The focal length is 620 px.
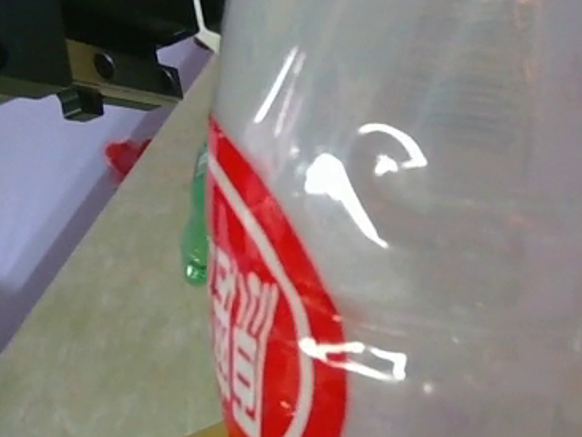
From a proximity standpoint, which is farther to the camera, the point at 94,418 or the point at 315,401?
the point at 94,418

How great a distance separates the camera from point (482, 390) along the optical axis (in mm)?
54

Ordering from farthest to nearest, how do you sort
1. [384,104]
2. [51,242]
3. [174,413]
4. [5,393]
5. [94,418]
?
1. [51,242]
2. [5,393]
3. [94,418]
4. [174,413]
5. [384,104]

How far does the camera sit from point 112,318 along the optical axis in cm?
54.6

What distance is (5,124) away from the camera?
66.3 centimetres

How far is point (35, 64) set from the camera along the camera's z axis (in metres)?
0.122

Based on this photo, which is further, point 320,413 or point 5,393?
point 5,393

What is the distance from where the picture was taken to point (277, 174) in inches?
2.36

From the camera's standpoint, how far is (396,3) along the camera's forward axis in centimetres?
5.7

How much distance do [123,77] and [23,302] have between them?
25.08 inches

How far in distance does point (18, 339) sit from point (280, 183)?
25.16 inches

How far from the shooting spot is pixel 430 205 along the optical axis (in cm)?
5.5

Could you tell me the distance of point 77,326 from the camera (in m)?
0.576

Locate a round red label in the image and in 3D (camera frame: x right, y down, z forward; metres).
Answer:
[280,355], at (-0.001, 0.013, 0.060)

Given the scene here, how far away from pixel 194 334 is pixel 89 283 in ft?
0.582

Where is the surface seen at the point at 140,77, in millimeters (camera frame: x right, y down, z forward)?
(-35, -34, 152)

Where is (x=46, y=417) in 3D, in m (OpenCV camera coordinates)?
(-0.194, 0.159, 0.534)

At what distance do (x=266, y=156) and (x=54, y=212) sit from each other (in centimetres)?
69.9
